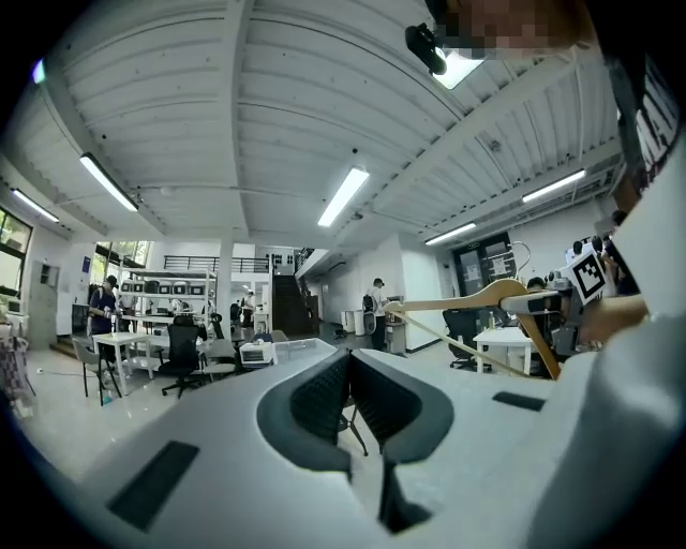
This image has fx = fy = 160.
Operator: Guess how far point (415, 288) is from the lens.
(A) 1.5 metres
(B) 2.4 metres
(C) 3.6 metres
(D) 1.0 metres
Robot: (C) 3.6 metres
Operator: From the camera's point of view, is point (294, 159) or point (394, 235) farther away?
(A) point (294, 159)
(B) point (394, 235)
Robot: (B) point (394, 235)
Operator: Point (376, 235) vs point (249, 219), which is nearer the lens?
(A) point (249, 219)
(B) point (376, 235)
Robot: (A) point (249, 219)
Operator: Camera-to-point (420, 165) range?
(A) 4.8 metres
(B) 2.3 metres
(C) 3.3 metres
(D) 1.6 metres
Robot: (D) 1.6 metres
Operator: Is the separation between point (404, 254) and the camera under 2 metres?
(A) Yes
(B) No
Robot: (B) No
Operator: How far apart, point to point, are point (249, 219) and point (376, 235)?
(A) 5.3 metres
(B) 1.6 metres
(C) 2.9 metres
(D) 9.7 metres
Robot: (C) 2.9 metres
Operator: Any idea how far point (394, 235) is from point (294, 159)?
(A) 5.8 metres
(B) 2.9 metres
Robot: (B) 2.9 metres
